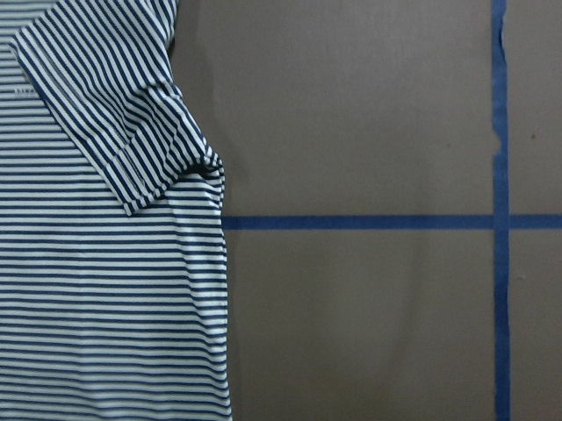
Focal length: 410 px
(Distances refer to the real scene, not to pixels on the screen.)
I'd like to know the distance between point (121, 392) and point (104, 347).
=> 3.3cm
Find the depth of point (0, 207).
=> 29.4cm
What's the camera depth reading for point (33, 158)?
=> 29.3cm
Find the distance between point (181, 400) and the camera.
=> 27.8cm
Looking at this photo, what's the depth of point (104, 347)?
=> 28.1cm
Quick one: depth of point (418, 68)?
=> 27.8cm
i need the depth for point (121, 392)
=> 27.9cm
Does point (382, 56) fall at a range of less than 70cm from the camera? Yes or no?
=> Yes
